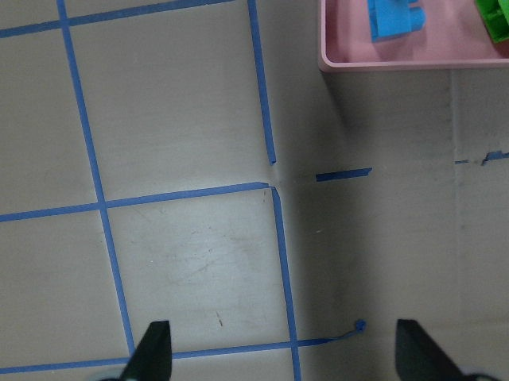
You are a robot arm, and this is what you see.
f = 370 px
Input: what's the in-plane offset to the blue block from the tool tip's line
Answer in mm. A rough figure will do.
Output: 145 millimetres right, 228 millimetres up
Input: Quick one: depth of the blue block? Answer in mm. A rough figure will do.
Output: 425 millimetres
